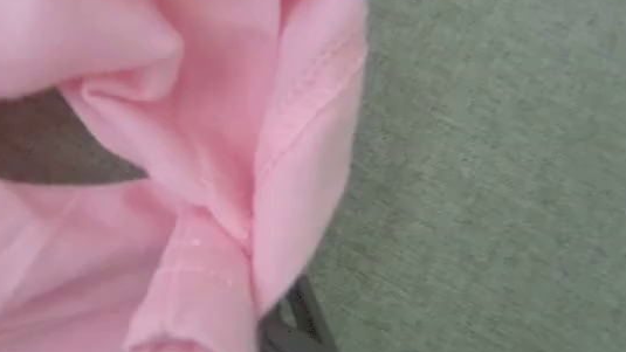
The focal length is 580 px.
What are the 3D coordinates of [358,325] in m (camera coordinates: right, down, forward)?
(0.009, 0.031, 0.120)

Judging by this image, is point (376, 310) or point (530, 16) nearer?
point (376, 310)

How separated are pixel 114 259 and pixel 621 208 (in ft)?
0.37

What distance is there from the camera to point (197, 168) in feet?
0.30

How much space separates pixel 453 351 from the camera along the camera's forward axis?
12.3 centimetres

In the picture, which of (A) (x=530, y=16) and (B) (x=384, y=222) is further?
(A) (x=530, y=16)

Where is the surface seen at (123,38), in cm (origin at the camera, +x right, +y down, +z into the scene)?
(-2.7, -2.0, 8.1)

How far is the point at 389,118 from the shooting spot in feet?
0.43

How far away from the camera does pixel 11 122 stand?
11.4 cm

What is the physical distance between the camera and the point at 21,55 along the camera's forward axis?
81 millimetres

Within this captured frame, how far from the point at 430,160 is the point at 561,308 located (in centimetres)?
4.2

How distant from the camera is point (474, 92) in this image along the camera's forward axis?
0.14 metres

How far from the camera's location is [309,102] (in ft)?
0.29

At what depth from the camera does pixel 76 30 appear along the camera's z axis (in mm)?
78

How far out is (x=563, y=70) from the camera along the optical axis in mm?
146

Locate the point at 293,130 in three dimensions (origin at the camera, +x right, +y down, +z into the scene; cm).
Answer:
(-0.3, -0.7, 8.9)

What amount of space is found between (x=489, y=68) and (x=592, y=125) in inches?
1.09

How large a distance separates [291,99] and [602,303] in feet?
0.29

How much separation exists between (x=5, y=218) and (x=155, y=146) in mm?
30
